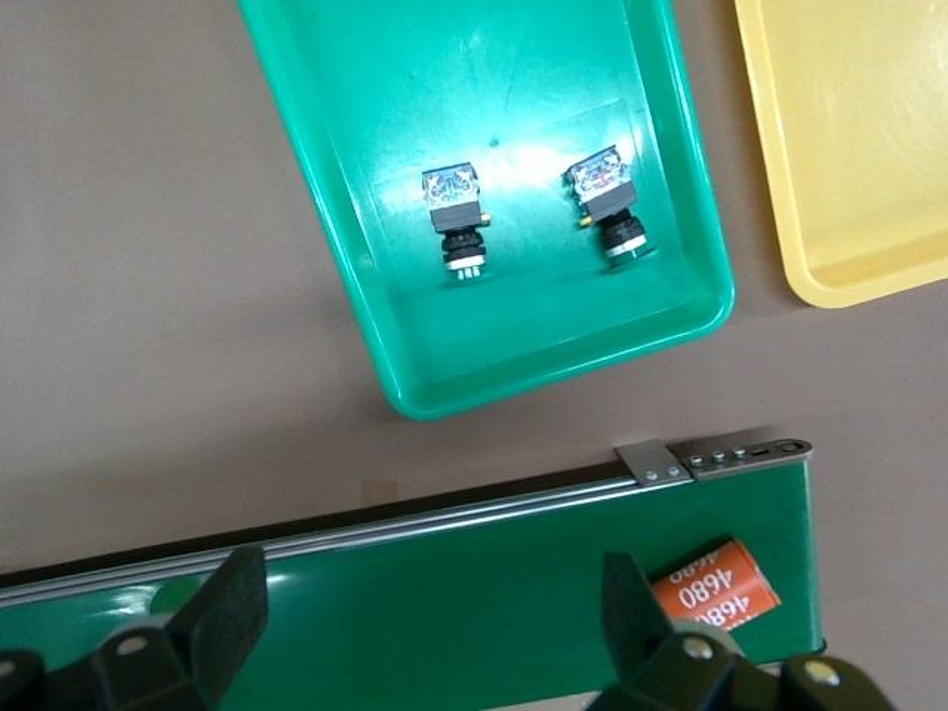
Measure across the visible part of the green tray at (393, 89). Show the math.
Actual size: about 24.9 cm
Edge pixels: (321, 214), (690, 100)
Apparent size = sqrt((690 - 321)^2 + (214 - 100)^2) = 386 px
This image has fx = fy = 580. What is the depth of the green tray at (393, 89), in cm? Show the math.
Distance = focal length * actual size / apparent size = 580 * 24.9 / 386 = 37.4 cm
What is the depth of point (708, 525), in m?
0.382
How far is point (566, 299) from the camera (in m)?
0.414
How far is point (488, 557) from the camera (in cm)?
38.7
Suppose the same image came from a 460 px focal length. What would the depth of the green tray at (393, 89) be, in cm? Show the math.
Distance = focal length * actual size / apparent size = 460 * 24.9 / 386 = 29.7 cm
